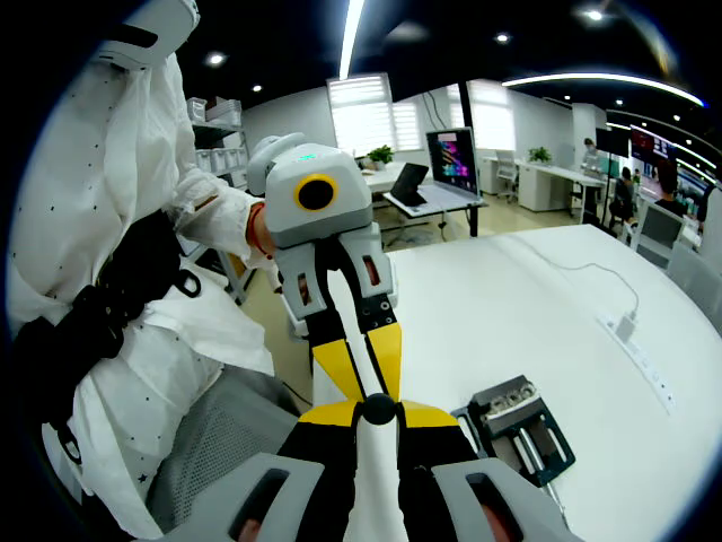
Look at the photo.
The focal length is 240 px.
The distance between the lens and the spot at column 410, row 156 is 3.83 m.
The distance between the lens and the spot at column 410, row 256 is 0.65 m.
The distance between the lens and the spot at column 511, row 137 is 3.45 m.
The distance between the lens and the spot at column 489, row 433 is 0.21 m.
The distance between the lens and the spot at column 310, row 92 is 3.04 m.
